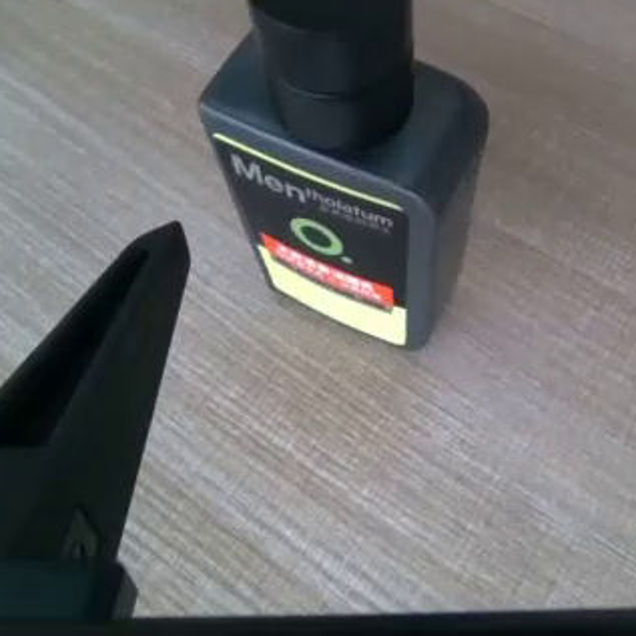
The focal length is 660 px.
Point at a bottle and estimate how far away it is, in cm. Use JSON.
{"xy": [346, 127], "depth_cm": 13.5}
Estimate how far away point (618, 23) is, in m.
0.316
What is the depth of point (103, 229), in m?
0.251
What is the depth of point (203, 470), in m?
0.209
